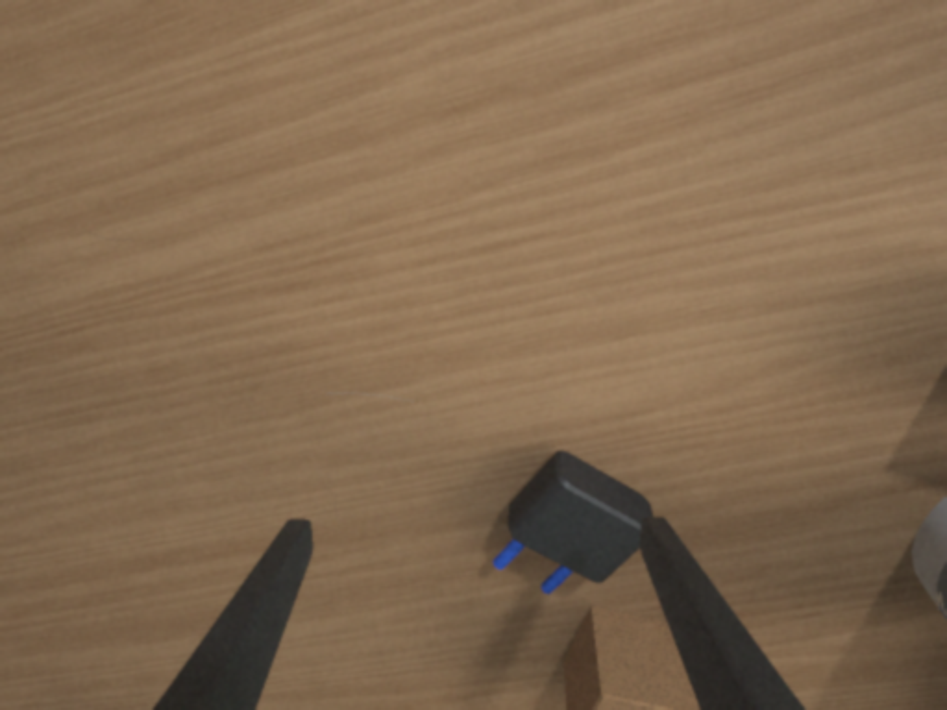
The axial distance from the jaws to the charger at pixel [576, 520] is 3.2 cm.
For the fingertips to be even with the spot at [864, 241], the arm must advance 2.7 cm.
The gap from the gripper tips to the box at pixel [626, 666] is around 9.5 cm.
